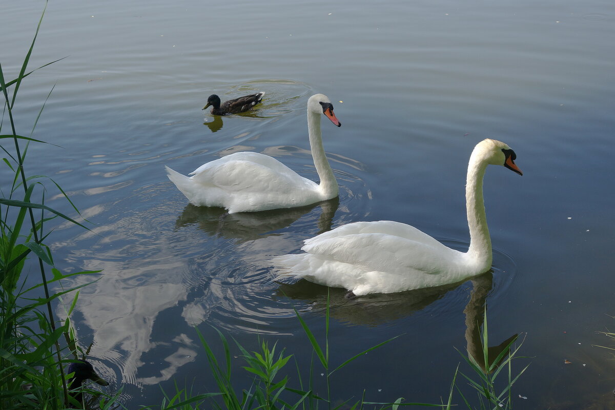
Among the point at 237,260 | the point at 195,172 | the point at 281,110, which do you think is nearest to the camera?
the point at 237,260

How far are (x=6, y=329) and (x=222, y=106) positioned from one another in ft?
25.5

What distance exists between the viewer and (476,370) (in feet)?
10.1

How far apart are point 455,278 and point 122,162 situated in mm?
5018

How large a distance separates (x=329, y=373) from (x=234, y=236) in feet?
8.94

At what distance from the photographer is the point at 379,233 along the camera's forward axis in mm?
5227

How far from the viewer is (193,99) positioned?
11.1m

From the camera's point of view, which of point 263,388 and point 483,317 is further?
point 483,317

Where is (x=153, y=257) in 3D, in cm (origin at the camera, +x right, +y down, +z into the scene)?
(-151, 51, 592)

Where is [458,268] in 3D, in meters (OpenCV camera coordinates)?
(1.32, 0.55, 5.27)

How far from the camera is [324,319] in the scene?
4.82m

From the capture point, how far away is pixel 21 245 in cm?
300

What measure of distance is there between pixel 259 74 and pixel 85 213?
6055 mm

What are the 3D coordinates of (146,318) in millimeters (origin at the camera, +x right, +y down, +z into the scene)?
(-1318, 924, 4953)

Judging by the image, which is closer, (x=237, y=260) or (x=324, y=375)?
(x=324, y=375)

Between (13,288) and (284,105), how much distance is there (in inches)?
306

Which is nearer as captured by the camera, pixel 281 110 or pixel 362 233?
pixel 362 233

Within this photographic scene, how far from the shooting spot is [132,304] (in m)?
5.15

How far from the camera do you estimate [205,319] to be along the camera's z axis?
486 centimetres

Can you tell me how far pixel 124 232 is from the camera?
6426mm

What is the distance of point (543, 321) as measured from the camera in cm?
477

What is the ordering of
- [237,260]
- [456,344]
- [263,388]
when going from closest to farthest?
[263,388] < [456,344] < [237,260]

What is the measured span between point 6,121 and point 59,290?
6.70 meters
